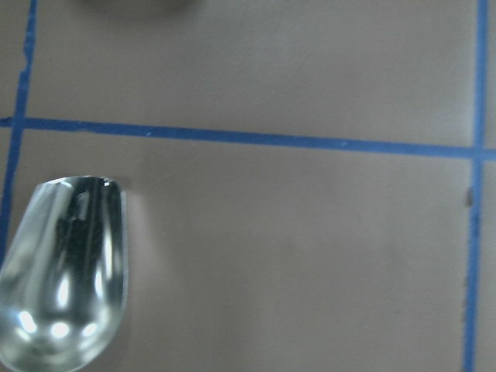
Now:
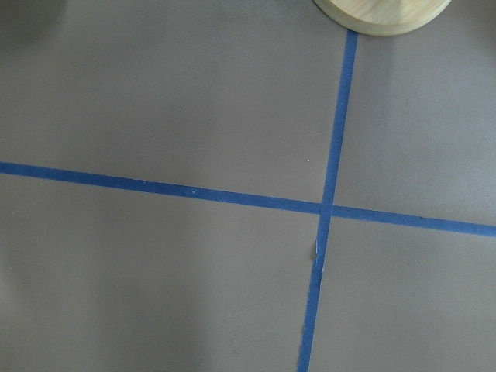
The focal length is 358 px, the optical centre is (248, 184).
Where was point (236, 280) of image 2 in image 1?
[395, 232]
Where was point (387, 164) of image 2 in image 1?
out of view
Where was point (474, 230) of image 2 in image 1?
out of view
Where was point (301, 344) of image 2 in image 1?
[469, 297]
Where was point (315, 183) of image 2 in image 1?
[463, 127]
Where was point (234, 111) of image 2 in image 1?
[376, 63]
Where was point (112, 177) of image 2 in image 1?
[262, 134]
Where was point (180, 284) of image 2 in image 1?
[337, 239]
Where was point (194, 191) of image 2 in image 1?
[344, 143]
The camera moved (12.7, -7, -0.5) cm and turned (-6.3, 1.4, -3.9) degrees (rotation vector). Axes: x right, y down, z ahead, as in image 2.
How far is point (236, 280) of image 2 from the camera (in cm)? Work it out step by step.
In image 1: (395, 232)
Lens distortion: small
Without the rotation = (395, 232) rotated by (6.3, -1.4, 3.9) degrees = (381, 201)
Disparity in x = 381 - 236 = 145 px
Pixels from centre = 381 - 248 = 133 px
Depth = (focal length * move right - pixels from centre * move ahead) / disparity = (358 * 12.7 - 133 * (-0.5)) / 145 = (4546.6 - (-66.5)) / 145 = 4613.1 / 145 = 31.8 cm
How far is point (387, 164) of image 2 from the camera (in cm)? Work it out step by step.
In image 1: out of view, so can't triangulate
Depth ~ 32.0 cm
